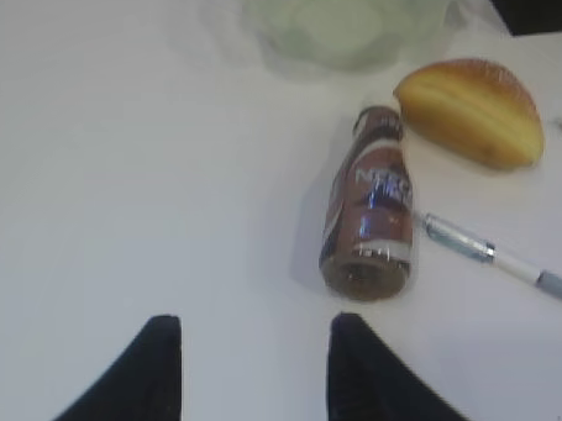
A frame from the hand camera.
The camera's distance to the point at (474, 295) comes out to 42.4 cm.
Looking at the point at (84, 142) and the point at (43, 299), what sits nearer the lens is the point at (43, 299).
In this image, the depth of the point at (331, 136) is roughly 50.9 cm.
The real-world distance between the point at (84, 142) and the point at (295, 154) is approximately 17.7 cm.
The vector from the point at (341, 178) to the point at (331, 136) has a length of 9.2 cm.
